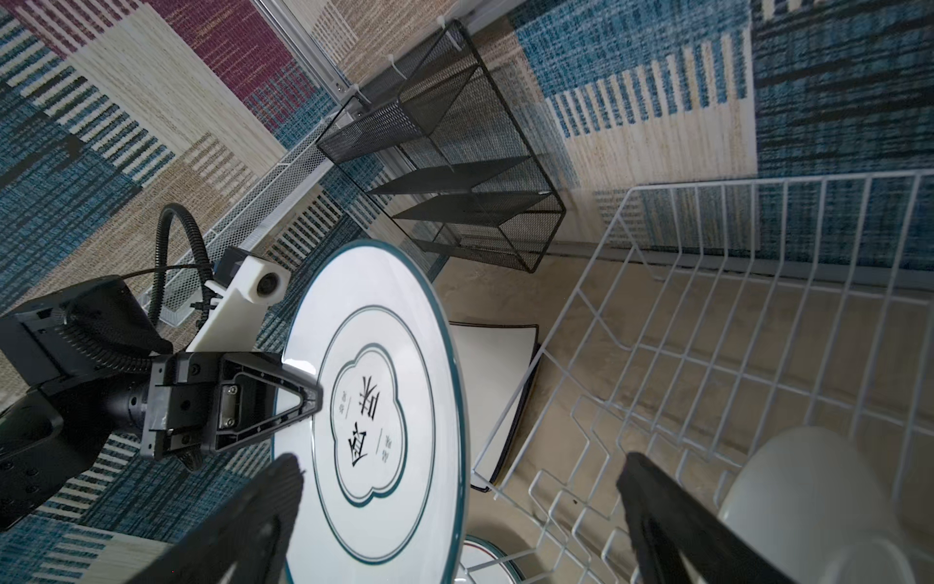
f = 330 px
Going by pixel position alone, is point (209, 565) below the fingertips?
yes
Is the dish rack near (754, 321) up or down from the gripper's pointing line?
down
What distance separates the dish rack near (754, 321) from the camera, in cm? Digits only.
36.8
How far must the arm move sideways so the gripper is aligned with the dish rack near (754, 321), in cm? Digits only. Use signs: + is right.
33.1
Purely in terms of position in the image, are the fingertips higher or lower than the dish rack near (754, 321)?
lower
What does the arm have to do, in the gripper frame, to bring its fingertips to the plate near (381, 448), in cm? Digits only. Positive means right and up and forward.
[-4.3, -6.9, 6.4]
